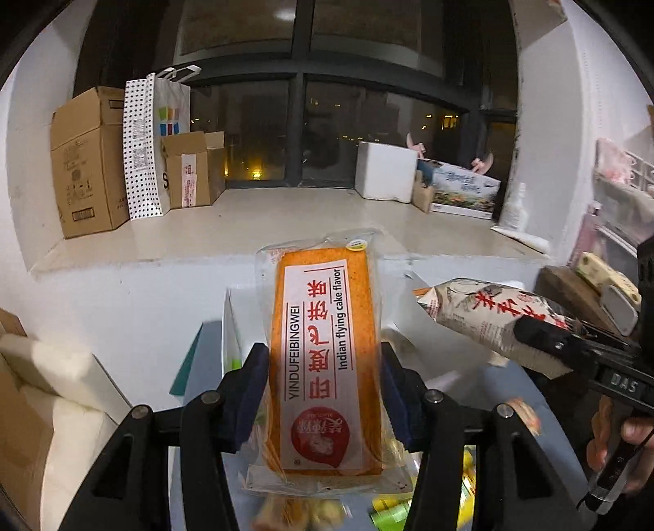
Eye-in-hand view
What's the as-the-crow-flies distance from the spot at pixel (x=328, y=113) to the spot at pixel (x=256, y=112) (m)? Around 0.247 m.
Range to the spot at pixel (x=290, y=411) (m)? Close to 0.101 m.
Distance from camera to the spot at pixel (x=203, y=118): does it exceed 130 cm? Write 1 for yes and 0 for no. 0
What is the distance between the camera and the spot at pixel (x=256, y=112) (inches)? The camera is 27.5 in from the spot at pixel (x=256, y=112).
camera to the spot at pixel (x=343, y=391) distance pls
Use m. 0.103 m or so.
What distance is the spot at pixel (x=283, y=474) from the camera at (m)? It's roughly 0.087 m from the lens.
